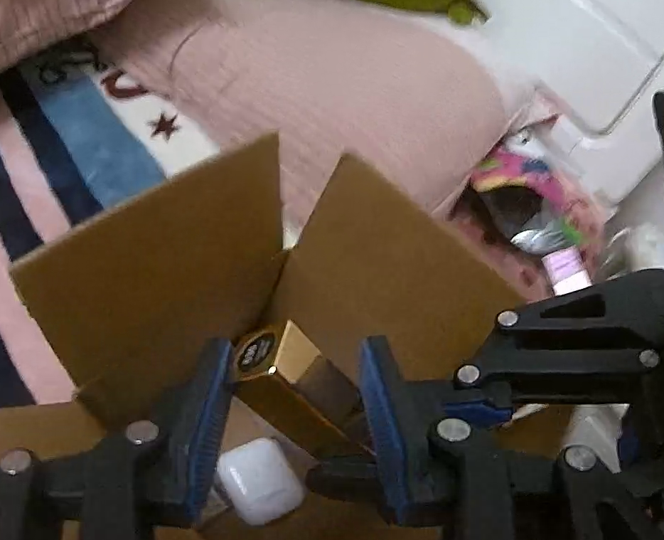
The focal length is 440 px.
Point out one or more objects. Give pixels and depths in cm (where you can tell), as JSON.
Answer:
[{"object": "white rounded plastic earbud-style case", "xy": [260, 481], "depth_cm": 23.5}, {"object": "dark round label", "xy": [254, 353]}, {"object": "open brown cardboard box", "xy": [171, 267], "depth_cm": 17.6}]

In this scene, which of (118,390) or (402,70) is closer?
(118,390)

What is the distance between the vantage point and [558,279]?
1.417 feet

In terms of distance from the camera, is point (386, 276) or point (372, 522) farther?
point (372, 522)

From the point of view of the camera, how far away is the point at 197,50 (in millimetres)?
386

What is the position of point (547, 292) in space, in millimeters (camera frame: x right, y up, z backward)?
(232, -28, -430)

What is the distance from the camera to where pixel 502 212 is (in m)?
0.426

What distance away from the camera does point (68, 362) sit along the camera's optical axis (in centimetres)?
14.8

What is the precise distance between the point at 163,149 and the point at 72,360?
28.2cm

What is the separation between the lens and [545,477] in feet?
0.230

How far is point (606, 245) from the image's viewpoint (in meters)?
0.608

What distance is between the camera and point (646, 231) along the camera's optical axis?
0.561 meters

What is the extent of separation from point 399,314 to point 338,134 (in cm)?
19.3

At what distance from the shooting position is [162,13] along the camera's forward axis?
0.399 m

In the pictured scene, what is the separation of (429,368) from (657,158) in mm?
544

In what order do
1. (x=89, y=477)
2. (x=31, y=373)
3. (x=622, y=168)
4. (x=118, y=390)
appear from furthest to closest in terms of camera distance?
(x=622, y=168) → (x=31, y=373) → (x=118, y=390) → (x=89, y=477)

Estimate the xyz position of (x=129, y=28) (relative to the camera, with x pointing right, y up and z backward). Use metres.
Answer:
(-0.226, 0.270, -0.399)

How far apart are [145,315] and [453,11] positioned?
53.7 centimetres
